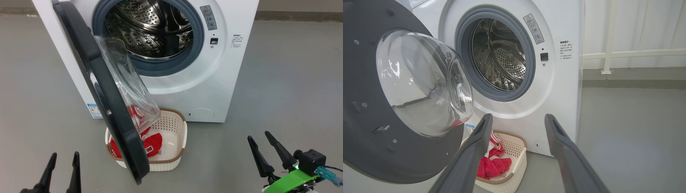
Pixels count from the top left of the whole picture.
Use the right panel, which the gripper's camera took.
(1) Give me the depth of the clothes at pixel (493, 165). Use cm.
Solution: It's 52.9cm away.
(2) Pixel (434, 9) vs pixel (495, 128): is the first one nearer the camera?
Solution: Yes
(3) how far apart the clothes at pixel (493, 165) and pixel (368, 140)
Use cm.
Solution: It's about 43.1cm.
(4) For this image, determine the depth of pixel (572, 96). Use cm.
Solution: Close to 37.8cm.
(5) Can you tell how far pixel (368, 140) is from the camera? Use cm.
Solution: 17.7cm from the camera.
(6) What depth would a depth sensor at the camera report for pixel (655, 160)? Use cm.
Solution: 45.7cm or so.
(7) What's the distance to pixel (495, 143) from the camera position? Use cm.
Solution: 58.3cm from the camera.
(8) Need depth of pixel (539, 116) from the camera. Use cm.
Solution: The camera is 46.9cm from pixel (539, 116).
